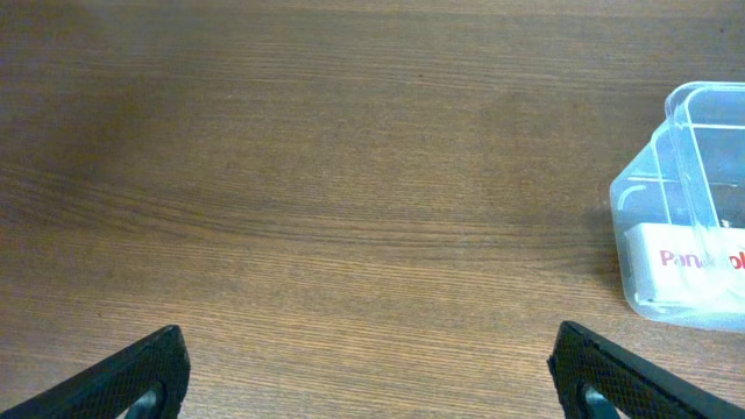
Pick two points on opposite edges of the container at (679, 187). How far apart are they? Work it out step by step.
Actual size ≈ 16.1 cm
Opposite edges: (677, 87), (677, 324)
Apparent size = 324 − 87 = 237 px
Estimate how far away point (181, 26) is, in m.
0.44
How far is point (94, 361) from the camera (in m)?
0.28
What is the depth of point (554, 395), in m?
0.25
